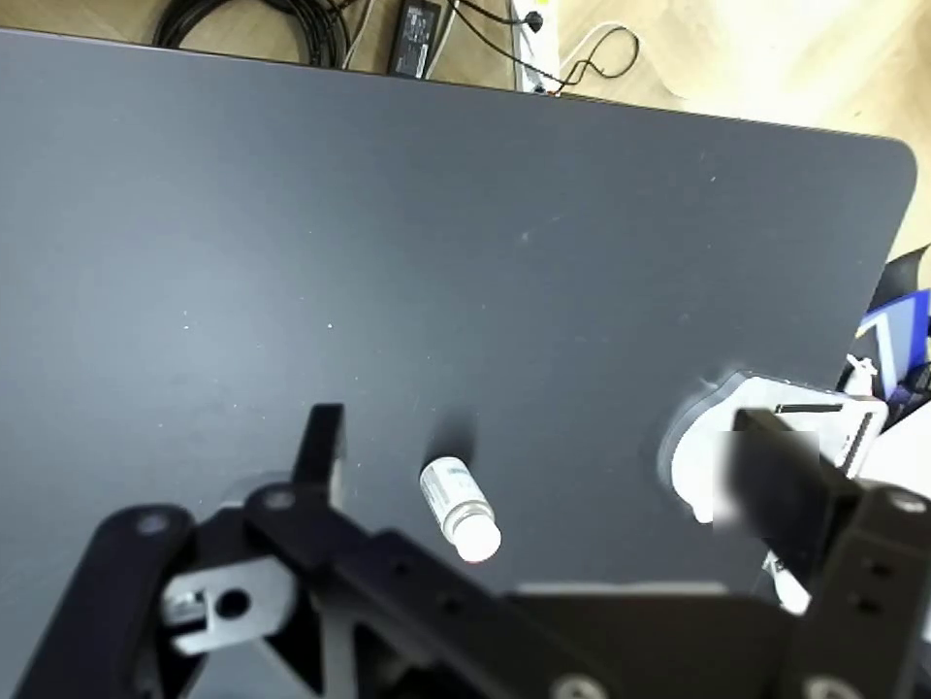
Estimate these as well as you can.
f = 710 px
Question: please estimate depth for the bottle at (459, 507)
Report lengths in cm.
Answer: ~64.7 centimeters

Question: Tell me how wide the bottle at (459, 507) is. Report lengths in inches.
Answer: ~1.9 inches

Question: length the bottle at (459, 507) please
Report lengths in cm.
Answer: ~11.3 centimeters

